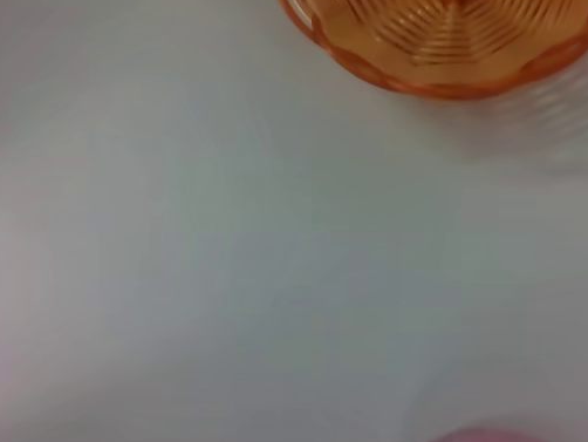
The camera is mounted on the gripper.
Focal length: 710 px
Query: Estimate depth: the point at (355, 260).
[A] 248 mm [B] 542 mm [C] 366 mm
Result: [A]
Query: Please verify whether the lens is less than 500 mm from the point at (172, 18).
[A] No [B] Yes
Result: [B]
Query: How long would a straight line from the point at (21, 31) to the point at (391, 108) be?
[A] 172 mm [B] 274 mm [C] 438 mm
Result: [A]
Query: Find the depth of the point at (423, 149).
[A] 250 mm [B] 471 mm
Result: [A]
Query: Check: the point at (388, 308) nearer than 420 mm to camera?
[A] Yes [B] No
Result: [A]
Query: Which of the point at (391, 108) or the point at (21, 31) is the shorter distance from the camera?
[A] the point at (391, 108) [B] the point at (21, 31)
Result: [A]
